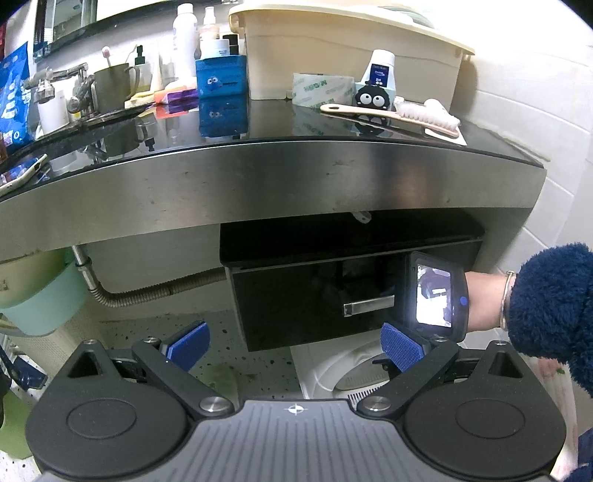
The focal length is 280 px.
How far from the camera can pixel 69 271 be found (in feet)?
1.524

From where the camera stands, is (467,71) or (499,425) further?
(467,71)

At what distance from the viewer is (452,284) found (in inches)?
10.20

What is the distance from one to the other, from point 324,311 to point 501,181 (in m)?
0.332

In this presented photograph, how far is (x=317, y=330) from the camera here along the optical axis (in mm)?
465

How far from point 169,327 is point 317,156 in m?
0.965

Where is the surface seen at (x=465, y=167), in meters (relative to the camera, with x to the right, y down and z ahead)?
(0.183, -0.098, 0.249)

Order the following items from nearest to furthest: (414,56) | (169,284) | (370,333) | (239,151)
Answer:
(239,151), (414,56), (370,333), (169,284)

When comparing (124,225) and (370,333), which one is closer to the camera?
(124,225)

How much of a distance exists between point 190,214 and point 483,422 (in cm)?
23.5

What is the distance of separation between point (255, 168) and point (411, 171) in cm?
14.7

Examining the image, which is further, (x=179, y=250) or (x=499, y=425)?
(x=179, y=250)

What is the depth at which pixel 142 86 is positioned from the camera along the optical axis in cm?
48.6

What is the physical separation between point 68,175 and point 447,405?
0.283 metres

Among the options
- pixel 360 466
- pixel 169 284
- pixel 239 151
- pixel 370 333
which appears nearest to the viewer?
pixel 360 466

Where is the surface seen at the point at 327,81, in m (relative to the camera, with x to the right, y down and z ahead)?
(0.038, -0.217, 0.291)

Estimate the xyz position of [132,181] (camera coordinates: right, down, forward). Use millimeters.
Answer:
(-134, -61, 189)

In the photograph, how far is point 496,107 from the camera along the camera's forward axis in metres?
0.345

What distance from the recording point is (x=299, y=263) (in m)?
0.375

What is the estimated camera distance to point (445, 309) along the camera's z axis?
24.8 cm

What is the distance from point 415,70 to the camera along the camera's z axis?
359mm

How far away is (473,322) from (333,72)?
15.59 inches

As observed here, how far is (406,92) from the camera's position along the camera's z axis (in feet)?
1.277
